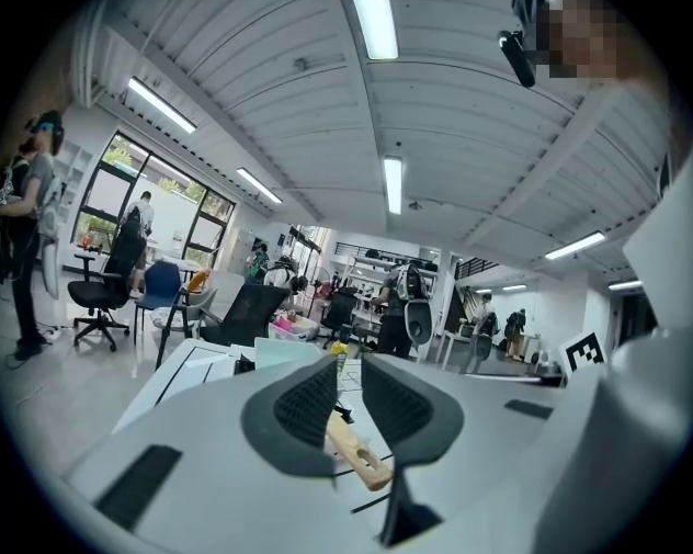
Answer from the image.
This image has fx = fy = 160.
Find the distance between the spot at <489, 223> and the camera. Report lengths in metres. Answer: About 2.18 meters.
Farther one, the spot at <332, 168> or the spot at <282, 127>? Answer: The spot at <332, 168>, by depth.
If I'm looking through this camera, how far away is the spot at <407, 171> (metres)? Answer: 1.97 meters.
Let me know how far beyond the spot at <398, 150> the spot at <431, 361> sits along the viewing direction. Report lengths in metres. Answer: By about 1.39 meters.
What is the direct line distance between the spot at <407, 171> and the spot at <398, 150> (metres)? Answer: Just about 0.38 meters.
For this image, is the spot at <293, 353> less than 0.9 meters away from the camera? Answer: Yep.
